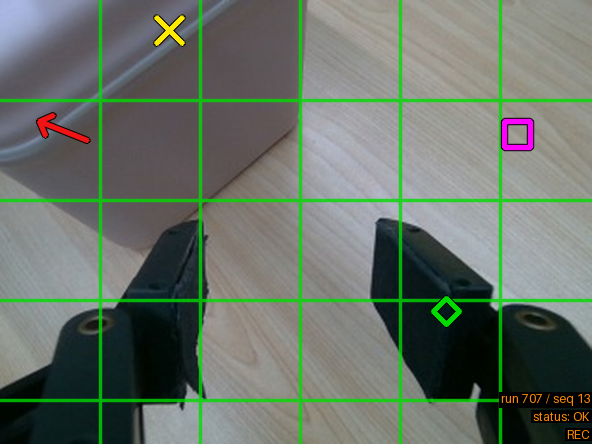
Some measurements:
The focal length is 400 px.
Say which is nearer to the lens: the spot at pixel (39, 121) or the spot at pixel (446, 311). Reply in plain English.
That's the spot at pixel (446, 311).
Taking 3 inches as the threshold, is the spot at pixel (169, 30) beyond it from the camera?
Yes.
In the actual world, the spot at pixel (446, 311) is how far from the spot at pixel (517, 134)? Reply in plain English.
Just about 9.3 inches.
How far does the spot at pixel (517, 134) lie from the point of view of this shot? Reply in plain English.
The camera is 10.6 inches from the spot at pixel (517, 134).
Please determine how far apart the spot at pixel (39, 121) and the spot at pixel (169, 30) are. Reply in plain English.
The distance is about 2.0 inches.
